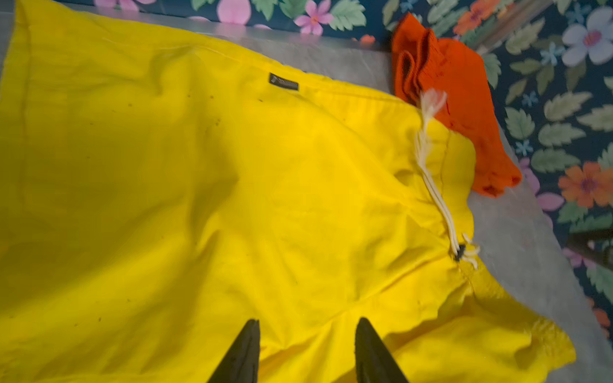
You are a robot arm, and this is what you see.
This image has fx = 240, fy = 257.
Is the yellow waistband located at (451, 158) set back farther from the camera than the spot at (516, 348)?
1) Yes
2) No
1

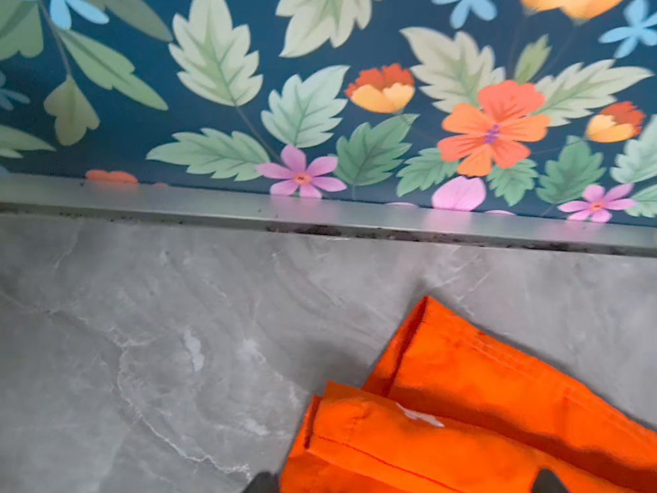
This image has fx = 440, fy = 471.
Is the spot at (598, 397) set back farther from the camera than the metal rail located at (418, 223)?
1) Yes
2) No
2

